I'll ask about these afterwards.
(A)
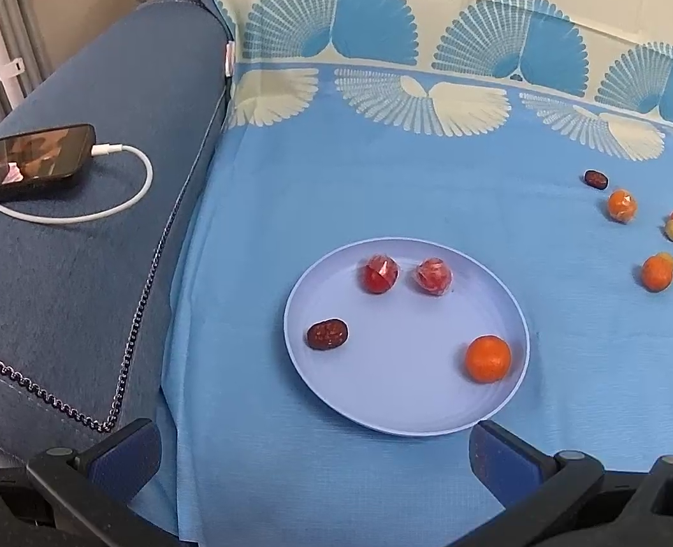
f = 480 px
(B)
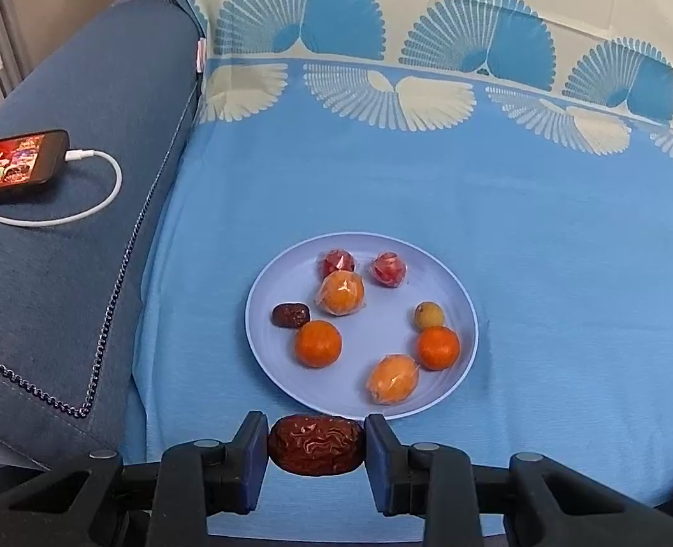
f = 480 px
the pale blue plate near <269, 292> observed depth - 42.7 cm
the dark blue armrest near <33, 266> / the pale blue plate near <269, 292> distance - 21.1 cm
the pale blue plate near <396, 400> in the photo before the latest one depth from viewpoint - 34.8 cm
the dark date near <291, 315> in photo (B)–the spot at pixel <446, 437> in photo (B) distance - 16.4 cm
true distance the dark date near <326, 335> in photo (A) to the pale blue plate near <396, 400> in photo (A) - 7.5 cm
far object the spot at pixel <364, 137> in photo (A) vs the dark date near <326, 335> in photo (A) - The spot at pixel <364, 137> in photo (A)
